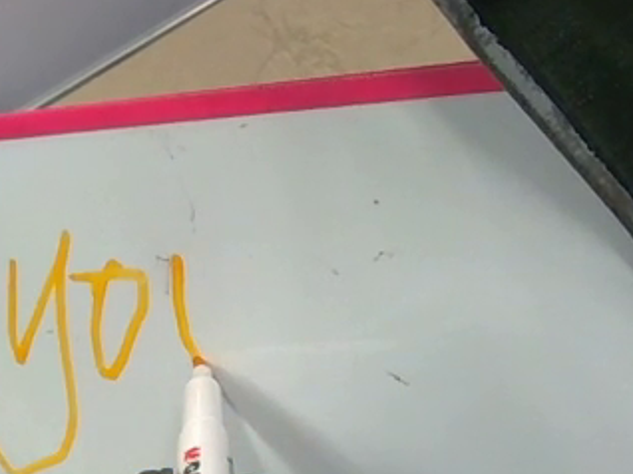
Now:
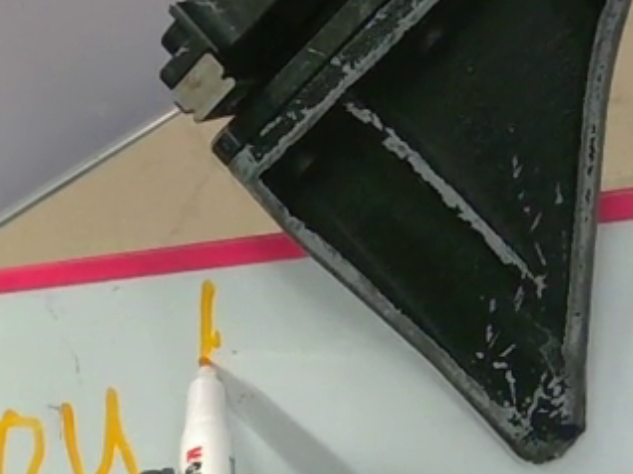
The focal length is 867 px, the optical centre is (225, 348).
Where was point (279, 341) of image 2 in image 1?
[430, 192]
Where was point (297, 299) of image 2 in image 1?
[455, 143]
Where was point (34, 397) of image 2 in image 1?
[141, 246]
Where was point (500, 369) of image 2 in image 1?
out of view
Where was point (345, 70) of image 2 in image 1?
out of view
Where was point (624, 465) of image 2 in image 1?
out of view
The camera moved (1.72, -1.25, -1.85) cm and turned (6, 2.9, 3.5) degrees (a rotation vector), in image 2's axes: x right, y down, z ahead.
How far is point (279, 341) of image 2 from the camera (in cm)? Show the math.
Same point in image 1: (430, 192)
Lens distortion: small
Without the rotation = (430, 192) rotated by (-6, -2.9, -3.5) degrees = (375, 275)
Shift in x = 375 - 279 = 96 px
Pixels from centre = 375 - 225 = 150 px
Depth = (focal length * move right - pixels from centre * move ahead) / shift = (867 * 1.72 - 150 * (-1.85)) / 96 = (1491.24 - (-277.5)) / 96 = 1768.74 / 96 = 18.4 cm
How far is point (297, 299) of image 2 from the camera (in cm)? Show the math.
Same point in image 1: (455, 143)
Lens distortion: small
Without the rotation = (455, 143) rotated by (-6, -2.9, -3.5) degrees = (395, 227)
Shift in x = 395 - 297 = 98 px
Pixels from centre = 395 - 225 = 170 px
Depth = (focal length * move right - pixels from centre * move ahead) / shift = (867 * 1.72 - 170 * (-1.85)) / 98 = (1491.24 - (-314.5)) / 98 = 1805.74 / 98 = 18.4 cm
